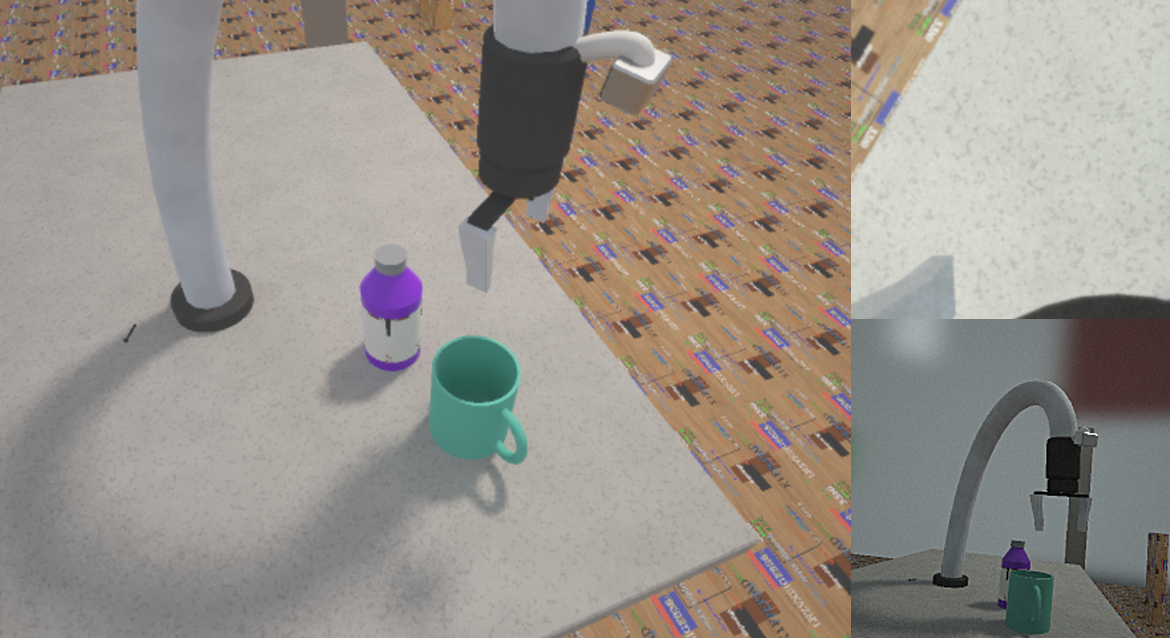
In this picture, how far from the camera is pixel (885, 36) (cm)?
about 105.6 cm
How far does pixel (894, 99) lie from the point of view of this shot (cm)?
about 107.0 cm
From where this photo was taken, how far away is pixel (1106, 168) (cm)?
about 32.3 cm
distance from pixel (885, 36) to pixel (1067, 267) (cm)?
about 81.4 cm
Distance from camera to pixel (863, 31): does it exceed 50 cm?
yes
